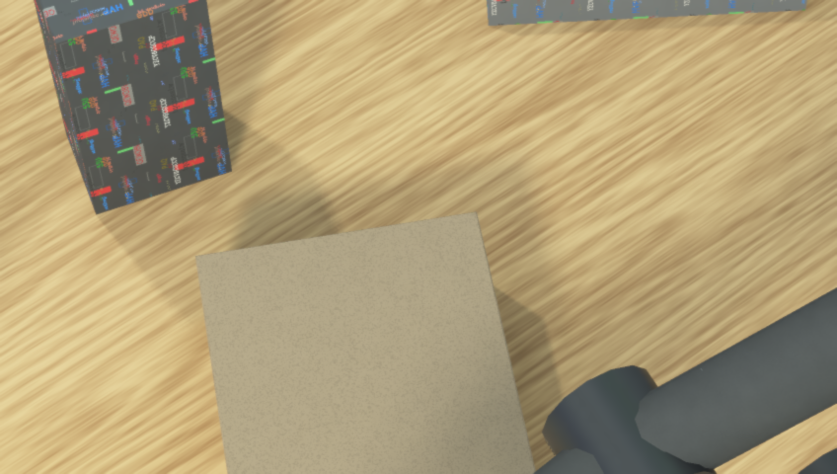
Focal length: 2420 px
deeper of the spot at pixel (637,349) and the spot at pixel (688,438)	the spot at pixel (637,349)
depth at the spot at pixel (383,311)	1.3 metres
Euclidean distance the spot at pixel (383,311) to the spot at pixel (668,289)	0.2 metres
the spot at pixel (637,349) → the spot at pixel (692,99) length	0.2 metres
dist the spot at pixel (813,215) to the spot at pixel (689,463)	0.4 metres
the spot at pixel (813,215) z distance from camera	1.4 metres
